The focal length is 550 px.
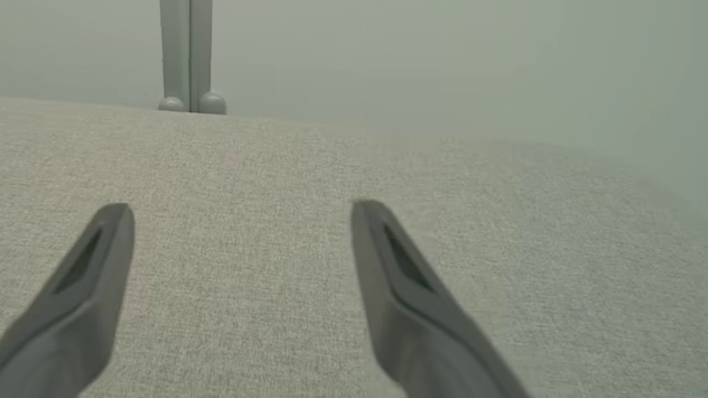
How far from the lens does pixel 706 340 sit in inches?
12.87

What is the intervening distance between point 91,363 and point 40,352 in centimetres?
1.1

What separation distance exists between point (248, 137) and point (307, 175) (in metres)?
0.068

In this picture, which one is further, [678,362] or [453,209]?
[453,209]

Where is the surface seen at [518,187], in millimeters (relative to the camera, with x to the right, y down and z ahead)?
(112, -8, 423)

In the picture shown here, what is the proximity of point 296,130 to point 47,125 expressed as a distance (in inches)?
7.72

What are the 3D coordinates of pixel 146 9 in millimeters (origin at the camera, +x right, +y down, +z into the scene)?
(-267, -248, 673)

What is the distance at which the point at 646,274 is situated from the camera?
36.4cm

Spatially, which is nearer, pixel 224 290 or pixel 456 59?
pixel 224 290

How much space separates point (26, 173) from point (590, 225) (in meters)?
0.366

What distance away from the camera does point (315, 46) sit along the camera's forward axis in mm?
749

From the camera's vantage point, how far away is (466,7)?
748mm

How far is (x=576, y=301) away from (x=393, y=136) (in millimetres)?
190

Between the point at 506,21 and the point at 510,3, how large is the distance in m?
0.023

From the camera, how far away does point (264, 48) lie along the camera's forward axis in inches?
29.19

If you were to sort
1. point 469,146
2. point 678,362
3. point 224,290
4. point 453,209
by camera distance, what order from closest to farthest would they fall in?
point 224,290, point 678,362, point 453,209, point 469,146

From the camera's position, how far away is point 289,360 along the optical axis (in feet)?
0.812

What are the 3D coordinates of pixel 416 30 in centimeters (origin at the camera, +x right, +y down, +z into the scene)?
(8.0, -22.2, 75.6)

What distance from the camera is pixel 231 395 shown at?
0.226 m

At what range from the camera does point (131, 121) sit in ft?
1.362

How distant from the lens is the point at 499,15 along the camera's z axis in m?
0.760

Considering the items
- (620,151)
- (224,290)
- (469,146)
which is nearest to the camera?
(224,290)

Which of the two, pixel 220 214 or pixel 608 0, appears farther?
pixel 608 0
